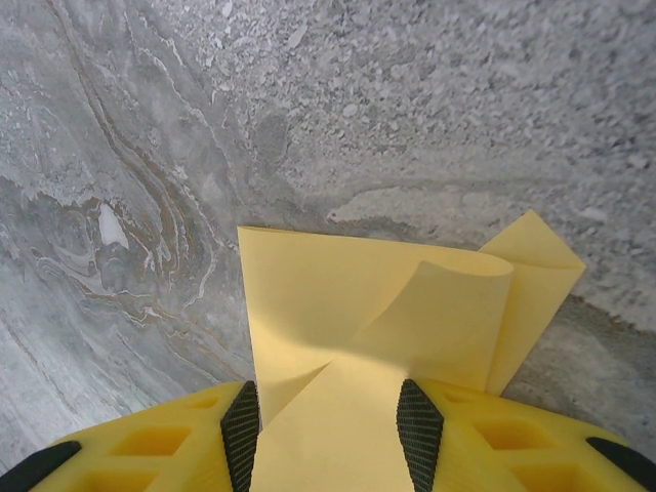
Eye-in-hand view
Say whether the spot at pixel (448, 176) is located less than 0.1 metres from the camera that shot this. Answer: yes
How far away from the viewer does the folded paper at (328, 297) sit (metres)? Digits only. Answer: 0.10
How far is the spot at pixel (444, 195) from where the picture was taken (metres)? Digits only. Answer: 0.08
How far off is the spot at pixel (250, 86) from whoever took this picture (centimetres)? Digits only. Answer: 10
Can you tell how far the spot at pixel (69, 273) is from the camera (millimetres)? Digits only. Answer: 198
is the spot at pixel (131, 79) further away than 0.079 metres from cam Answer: yes
